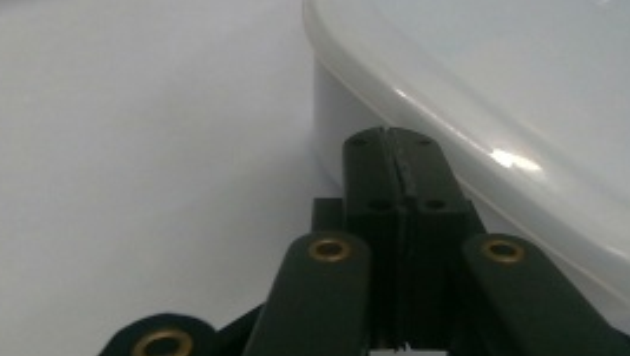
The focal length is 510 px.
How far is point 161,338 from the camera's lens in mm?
66

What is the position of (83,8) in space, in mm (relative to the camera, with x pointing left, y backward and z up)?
(87, -200, 64)

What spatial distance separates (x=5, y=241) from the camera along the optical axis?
14.9cm

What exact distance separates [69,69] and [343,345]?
0.162m

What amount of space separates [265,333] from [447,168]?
0.181 feet

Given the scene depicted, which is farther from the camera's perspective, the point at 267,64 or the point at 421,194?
the point at 267,64

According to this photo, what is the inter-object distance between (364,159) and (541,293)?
0.168ft

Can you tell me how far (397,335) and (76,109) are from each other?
13.7cm

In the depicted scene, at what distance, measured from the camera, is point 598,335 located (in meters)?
0.059

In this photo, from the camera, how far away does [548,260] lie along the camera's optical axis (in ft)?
0.245

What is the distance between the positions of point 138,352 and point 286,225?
0.303 feet

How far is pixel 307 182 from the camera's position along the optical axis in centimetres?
16.2

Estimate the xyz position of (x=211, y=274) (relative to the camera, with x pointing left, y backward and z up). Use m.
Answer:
(0.029, -0.145, -0.027)

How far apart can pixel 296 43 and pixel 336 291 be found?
0.141 meters

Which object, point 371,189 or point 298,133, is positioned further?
point 298,133

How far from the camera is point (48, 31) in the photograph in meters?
0.193

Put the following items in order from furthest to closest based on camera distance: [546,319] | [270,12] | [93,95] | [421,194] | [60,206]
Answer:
1. [270,12]
2. [93,95]
3. [60,206]
4. [421,194]
5. [546,319]

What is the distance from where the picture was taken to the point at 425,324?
0.085 metres

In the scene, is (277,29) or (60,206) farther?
(277,29)

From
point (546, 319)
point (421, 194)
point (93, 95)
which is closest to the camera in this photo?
point (546, 319)

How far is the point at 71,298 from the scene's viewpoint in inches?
5.55

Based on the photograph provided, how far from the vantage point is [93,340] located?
135 mm

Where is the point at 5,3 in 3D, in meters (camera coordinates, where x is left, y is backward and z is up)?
(0.115, -0.200, 0.065)
